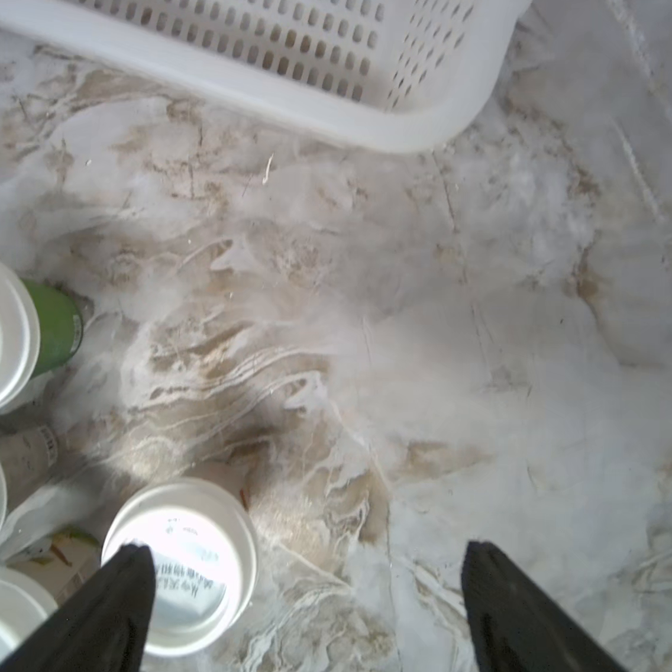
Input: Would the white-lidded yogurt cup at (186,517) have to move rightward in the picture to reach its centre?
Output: yes
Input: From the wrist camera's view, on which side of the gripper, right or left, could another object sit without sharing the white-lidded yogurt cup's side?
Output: right
